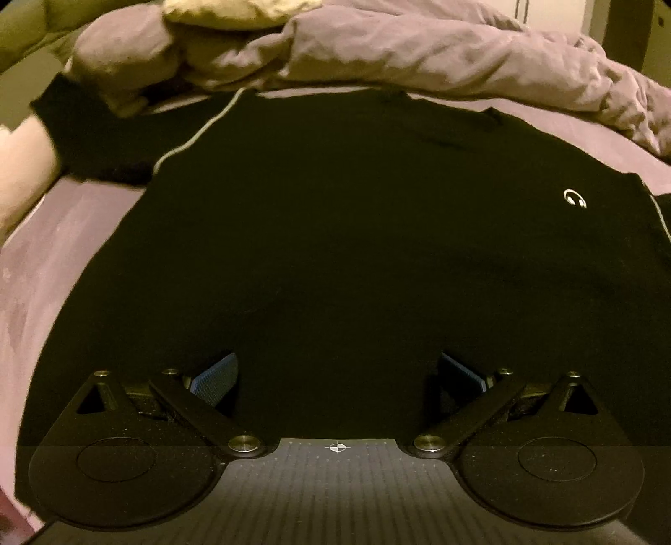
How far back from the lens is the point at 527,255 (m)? 0.194 m
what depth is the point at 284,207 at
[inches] 9.1 in
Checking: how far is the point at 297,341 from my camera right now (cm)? 16.0 cm
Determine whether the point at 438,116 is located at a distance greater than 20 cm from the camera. Yes
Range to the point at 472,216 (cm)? 22.5 cm
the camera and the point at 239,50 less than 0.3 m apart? No
